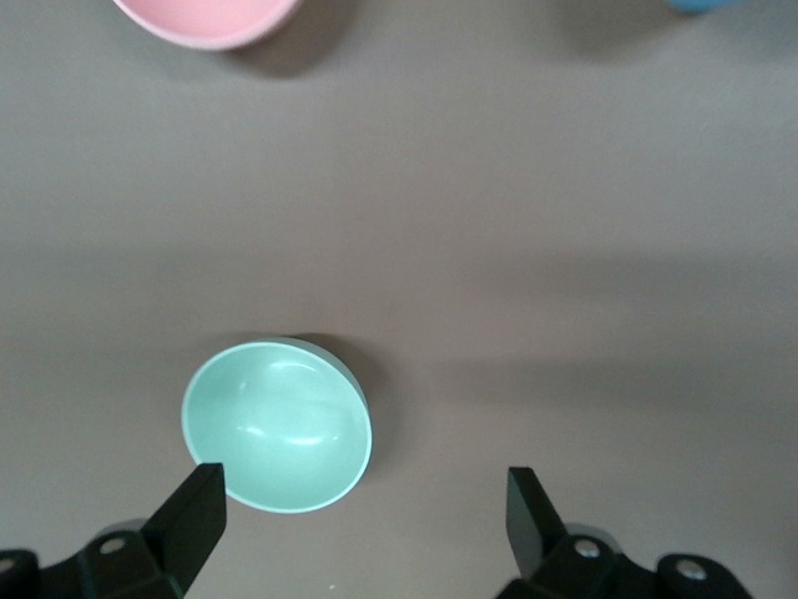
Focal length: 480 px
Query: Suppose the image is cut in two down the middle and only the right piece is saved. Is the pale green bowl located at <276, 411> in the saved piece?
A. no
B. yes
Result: A
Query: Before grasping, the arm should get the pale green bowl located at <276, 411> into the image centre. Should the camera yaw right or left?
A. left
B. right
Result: A
